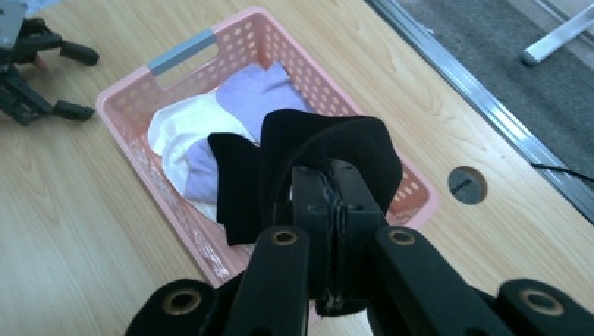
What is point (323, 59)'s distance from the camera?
1.442ft

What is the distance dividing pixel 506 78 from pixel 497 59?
0.276 ft

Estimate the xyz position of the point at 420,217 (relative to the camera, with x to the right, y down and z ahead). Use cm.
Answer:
(11.4, 4.6, 29.5)

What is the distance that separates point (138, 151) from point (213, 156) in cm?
7.9

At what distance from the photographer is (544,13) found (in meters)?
1.270

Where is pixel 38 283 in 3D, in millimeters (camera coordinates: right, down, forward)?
(-277, 125, 338)

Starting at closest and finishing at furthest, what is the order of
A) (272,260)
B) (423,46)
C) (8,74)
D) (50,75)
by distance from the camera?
(272,260) < (8,74) < (50,75) < (423,46)

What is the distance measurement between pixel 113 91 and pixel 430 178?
369 mm

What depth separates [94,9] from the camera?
446 mm

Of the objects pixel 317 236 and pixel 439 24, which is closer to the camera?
pixel 317 236

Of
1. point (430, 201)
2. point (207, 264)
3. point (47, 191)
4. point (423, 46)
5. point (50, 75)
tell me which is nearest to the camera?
point (207, 264)

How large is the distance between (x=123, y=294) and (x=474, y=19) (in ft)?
4.772

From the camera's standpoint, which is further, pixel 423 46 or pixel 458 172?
pixel 423 46

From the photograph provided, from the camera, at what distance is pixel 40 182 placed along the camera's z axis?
0.370 metres

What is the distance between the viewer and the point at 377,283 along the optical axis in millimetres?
73

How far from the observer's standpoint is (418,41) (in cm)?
118.2

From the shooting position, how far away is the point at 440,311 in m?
0.050

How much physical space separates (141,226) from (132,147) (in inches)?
3.84

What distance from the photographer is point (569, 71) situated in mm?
1193

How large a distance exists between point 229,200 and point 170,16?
0.943 feet

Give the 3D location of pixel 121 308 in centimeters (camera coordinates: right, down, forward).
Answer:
(-18.6, 14.9, 33.4)

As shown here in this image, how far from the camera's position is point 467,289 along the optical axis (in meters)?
0.055

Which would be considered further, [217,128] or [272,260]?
[217,128]
